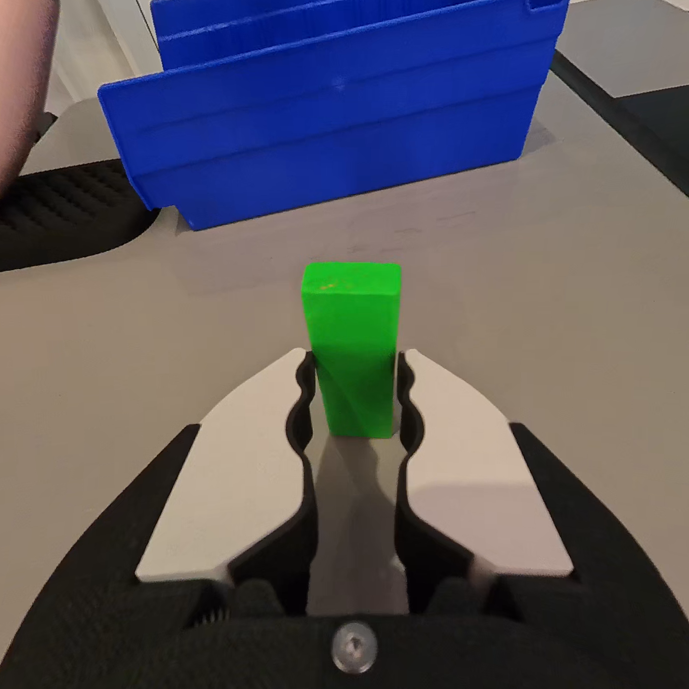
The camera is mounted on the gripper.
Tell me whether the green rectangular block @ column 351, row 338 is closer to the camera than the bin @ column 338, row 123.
Yep.
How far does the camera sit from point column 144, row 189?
~28.5 centimetres.
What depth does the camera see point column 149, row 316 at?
~26.4 centimetres.
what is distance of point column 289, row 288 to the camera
~25.9 centimetres.
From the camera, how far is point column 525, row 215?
~26.8 centimetres.
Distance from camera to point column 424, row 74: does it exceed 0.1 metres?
Yep.
